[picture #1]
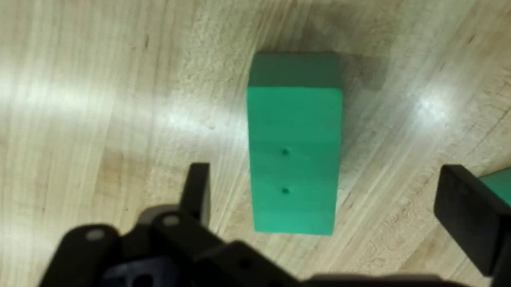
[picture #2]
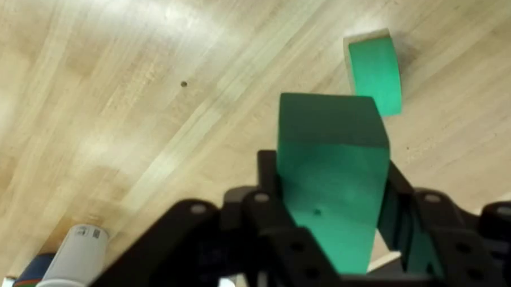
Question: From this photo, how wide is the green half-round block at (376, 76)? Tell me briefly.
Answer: 1.5 inches or so.

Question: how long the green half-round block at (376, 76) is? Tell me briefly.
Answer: Maybe 2.9 inches.

